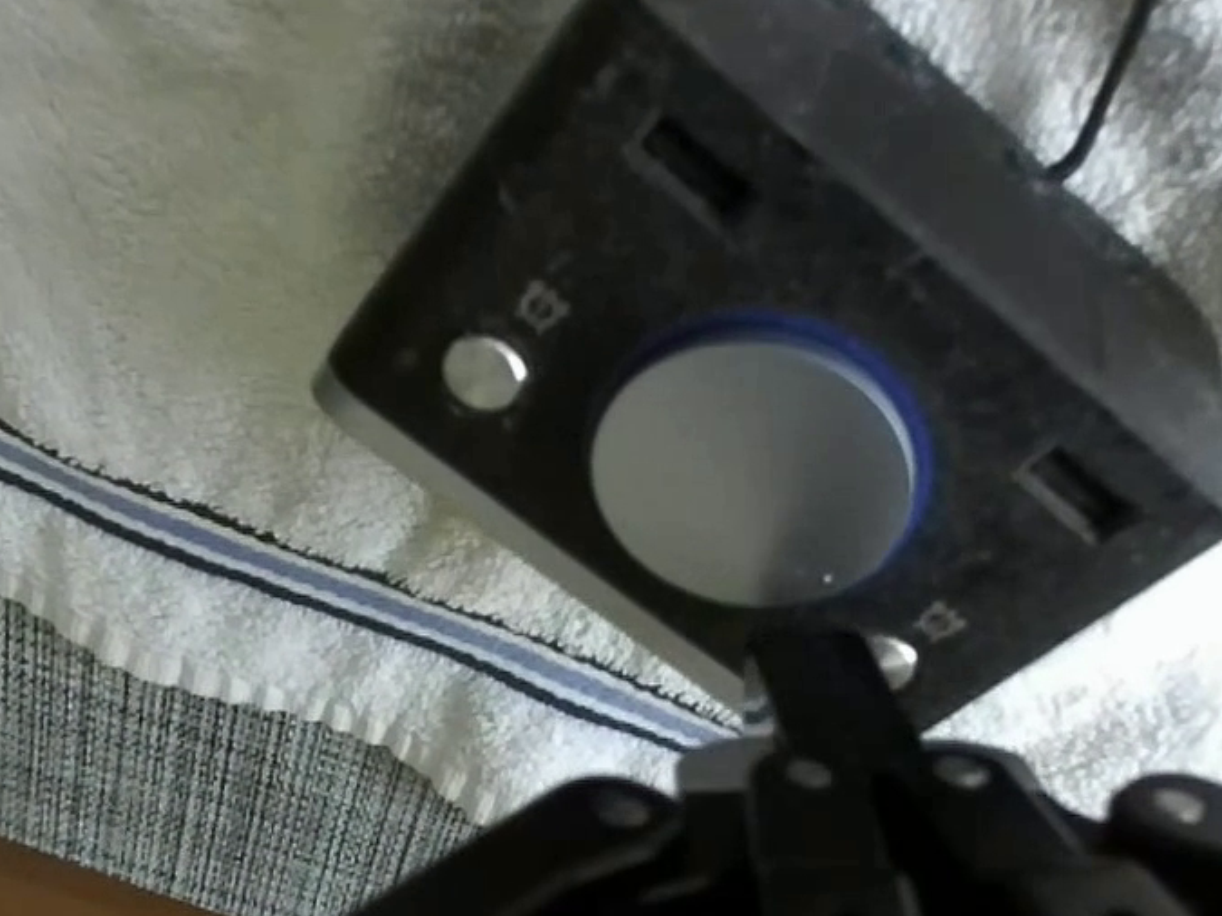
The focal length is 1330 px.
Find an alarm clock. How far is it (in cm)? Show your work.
Pixel: (797, 290)
Opposite edges: (496, 125), (1138, 593)
Apparent size = sqrt((1138 - 496)**2 + (593 - 125)**2) = 794 px
Physical size ~ 9.5 cm
Depth = focal length * physical size / apparent size = 1330 * 9.5 / 794 = 15.9 cm
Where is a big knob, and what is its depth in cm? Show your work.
Pixel: (755, 482)
Opposite edges: (589, 467), (920, 467)
Apparent size = 920 - 589 = 331 px
Physical size ~ 3.9 cm
Depth = focal length * physical size / apparent size = 1330 * 3.9 / 331 = 15.7 cm
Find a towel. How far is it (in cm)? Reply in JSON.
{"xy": [192, 321], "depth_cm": 24.2}
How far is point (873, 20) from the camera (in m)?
0.178
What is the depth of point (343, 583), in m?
0.276
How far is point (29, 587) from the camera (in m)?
0.294
